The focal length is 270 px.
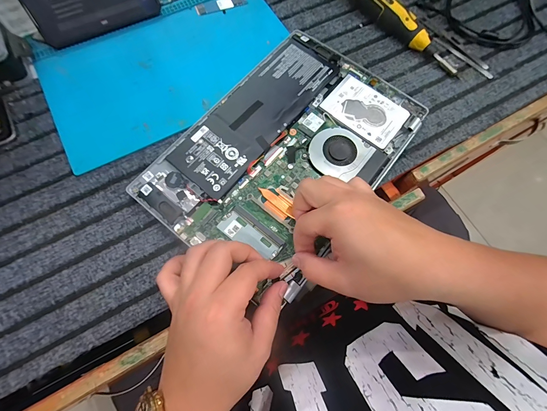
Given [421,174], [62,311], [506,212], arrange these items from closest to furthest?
[62,311], [421,174], [506,212]

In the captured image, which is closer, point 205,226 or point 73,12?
point 205,226

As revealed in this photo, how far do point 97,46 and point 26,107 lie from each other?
127 mm

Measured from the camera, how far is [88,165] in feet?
1.069

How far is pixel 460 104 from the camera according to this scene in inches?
14.75

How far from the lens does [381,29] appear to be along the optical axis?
0.410m

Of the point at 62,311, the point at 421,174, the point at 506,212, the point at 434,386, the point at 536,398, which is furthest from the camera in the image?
the point at 506,212

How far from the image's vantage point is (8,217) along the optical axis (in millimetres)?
303

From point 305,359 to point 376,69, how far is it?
0.404 metres

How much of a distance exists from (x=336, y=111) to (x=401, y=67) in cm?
14.3

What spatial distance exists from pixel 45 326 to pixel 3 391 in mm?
62

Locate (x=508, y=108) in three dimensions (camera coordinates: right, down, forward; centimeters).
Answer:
(32.9, -13.5, 37.4)

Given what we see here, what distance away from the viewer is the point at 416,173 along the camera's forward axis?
0.344 meters

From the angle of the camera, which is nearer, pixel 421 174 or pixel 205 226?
pixel 205 226

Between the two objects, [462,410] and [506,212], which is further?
[506,212]

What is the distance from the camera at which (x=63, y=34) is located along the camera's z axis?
36.6 cm

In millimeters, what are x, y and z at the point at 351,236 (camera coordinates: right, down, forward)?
(62, 24, 210)

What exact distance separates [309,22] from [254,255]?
1.227 ft

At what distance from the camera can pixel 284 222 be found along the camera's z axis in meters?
0.301

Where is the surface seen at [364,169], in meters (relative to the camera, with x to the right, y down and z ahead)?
(0.110, -0.043, 0.322)

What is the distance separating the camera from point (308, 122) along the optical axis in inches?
13.25

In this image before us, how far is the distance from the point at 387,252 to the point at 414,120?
0.225 m

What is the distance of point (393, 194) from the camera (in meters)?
0.357
